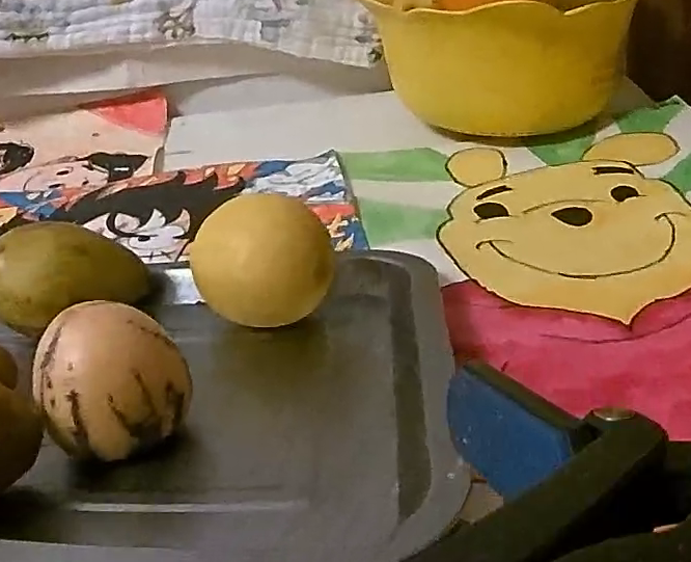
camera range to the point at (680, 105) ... 507 mm
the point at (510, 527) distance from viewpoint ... 72 mm
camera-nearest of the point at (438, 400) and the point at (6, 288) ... The point at (438, 400)
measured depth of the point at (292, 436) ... 261 mm
